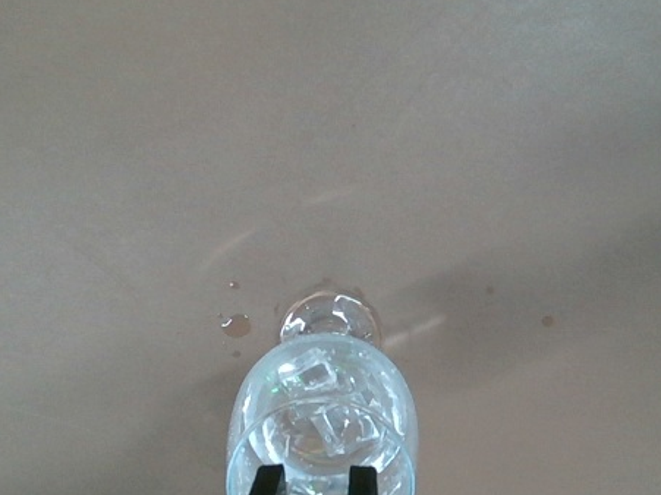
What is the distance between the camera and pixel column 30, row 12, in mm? 363 mm.
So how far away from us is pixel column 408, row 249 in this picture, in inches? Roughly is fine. 15 in.
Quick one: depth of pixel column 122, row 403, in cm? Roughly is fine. 38 cm.
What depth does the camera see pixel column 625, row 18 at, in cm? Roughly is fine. 35 cm.
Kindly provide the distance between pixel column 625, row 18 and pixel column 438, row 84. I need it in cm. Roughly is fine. 12 cm.
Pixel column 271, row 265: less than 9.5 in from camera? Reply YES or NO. NO.
